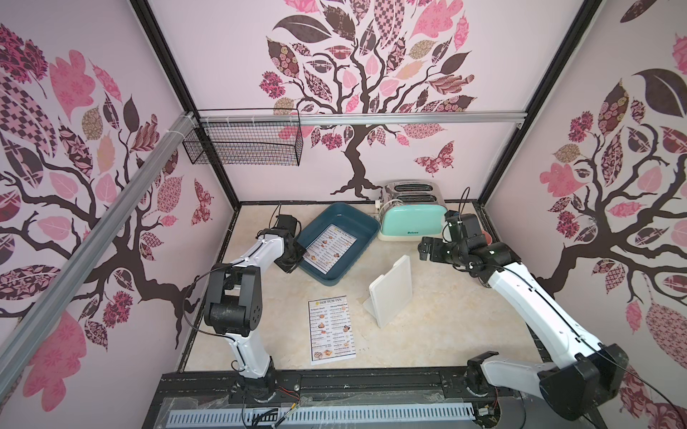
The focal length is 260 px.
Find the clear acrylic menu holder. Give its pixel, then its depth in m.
(390, 293), 0.755 m
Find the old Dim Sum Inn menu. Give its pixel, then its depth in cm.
(330, 326), 87.1 cm
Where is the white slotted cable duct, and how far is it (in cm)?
(467, 410), 71.9 cm
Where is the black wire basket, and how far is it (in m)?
(242, 138), 0.967 m
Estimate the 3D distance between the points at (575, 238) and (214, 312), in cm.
98.0
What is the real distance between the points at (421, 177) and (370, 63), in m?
0.53
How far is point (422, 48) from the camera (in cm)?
79.4
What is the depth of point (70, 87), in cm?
52.9
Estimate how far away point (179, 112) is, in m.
0.87
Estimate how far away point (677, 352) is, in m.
0.54
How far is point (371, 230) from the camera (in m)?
1.11
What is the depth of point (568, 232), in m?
0.80
